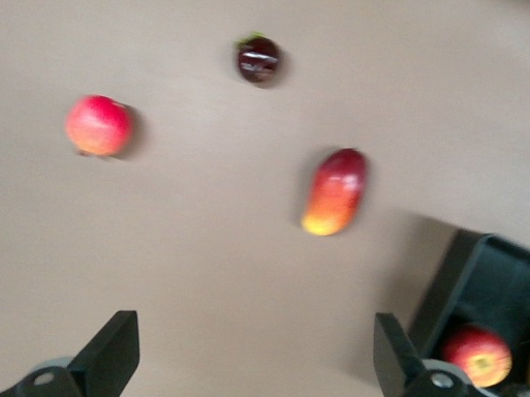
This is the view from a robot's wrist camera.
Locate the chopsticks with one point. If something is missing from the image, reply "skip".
skip
